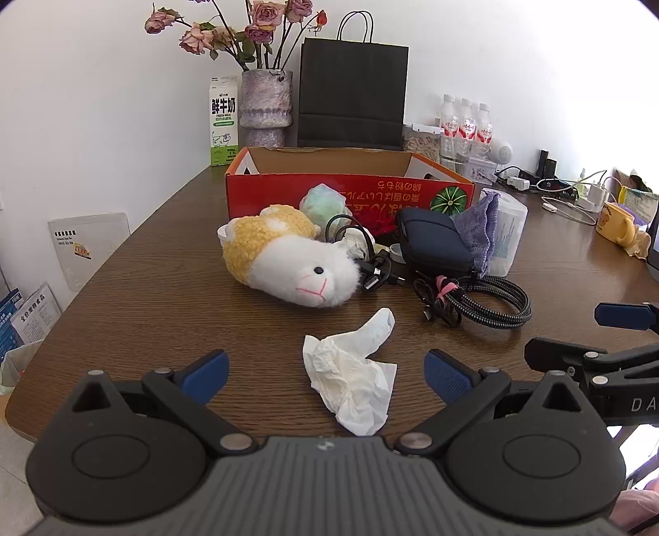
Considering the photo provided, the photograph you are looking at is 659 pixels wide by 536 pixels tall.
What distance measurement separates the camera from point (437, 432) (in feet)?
0.20

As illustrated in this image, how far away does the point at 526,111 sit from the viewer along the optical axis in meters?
0.74

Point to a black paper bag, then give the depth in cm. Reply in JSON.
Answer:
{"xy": [352, 91], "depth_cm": 63.5}

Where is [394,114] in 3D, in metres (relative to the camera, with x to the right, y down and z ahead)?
(0.161, -0.389, 0.657)

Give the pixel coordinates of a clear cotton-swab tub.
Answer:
(508, 235)

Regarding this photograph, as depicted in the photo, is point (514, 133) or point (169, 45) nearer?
point (169, 45)

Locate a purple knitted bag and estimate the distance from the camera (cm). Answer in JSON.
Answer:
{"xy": [480, 230], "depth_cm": 27.9}

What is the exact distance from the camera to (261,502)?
4.1 cm

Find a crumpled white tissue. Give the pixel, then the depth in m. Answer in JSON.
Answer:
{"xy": [354, 370], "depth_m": 0.172}

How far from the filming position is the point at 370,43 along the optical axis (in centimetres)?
57.6

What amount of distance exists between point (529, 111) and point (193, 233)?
3.393 ft

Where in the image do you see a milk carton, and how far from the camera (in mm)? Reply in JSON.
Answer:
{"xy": [224, 119], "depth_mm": 655}

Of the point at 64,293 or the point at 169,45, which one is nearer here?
the point at 169,45

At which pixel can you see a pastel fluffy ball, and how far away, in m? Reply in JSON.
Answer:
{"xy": [323, 202], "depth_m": 0.315}

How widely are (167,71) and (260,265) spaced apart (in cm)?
80.6

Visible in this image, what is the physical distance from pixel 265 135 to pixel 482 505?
2.504 ft

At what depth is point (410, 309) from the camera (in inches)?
10.04

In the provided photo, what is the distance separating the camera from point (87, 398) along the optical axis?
0.07 meters

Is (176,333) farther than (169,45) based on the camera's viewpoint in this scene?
No

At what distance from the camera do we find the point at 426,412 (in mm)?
168

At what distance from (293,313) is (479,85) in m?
0.90

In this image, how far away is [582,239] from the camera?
0.46 m

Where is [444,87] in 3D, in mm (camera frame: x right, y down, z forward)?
(336, -538, 716)
